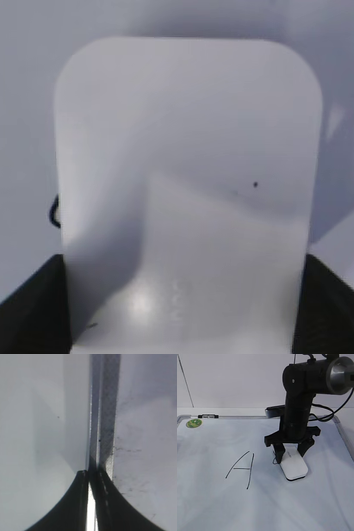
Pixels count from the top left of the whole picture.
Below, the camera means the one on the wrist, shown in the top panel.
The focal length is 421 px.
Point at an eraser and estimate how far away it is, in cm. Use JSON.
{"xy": [188, 216], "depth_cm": 10.3}
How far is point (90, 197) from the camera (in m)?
0.102
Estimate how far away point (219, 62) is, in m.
0.093
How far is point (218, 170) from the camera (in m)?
0.099
